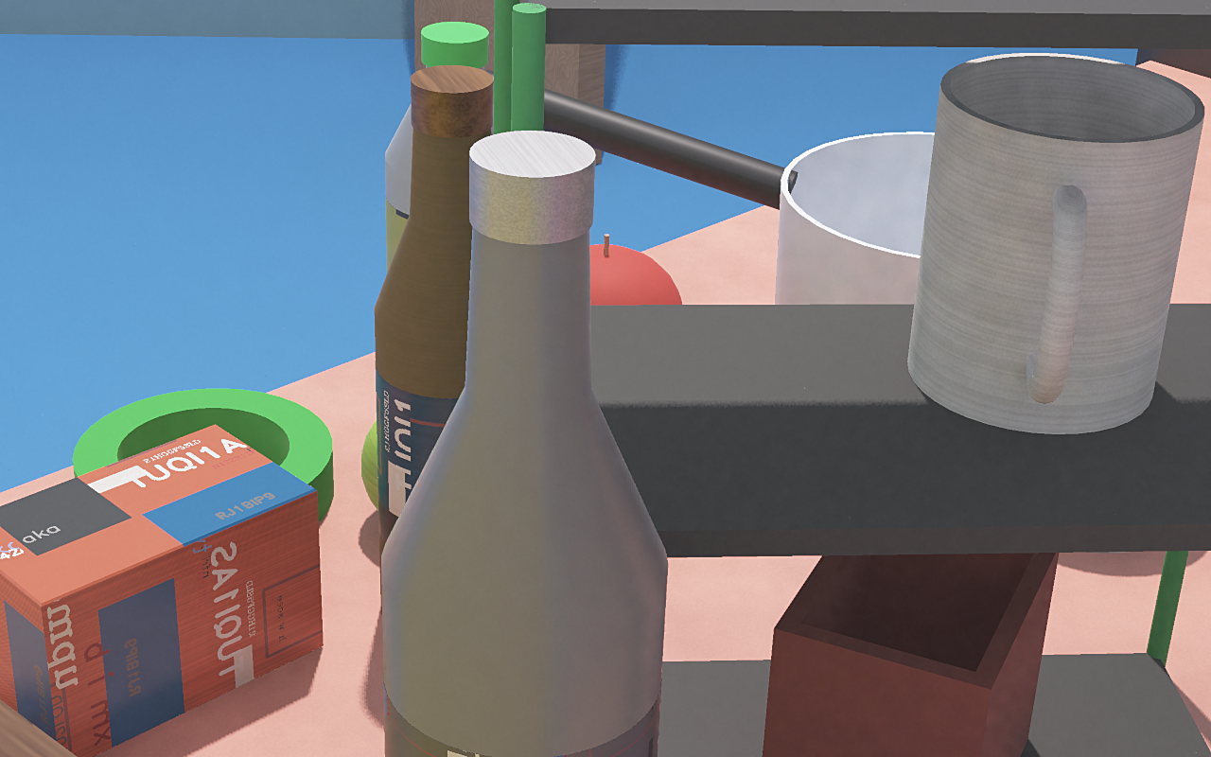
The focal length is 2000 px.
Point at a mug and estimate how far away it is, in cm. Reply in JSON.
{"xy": [1040, 212], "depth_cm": 60.7}
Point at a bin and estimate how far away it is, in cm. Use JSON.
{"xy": [900, 689], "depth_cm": 64.9}
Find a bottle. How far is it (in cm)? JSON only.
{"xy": [525, 505], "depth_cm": 49.3}
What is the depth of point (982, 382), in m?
0.640
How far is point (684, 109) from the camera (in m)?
3.134
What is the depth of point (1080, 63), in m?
0.663
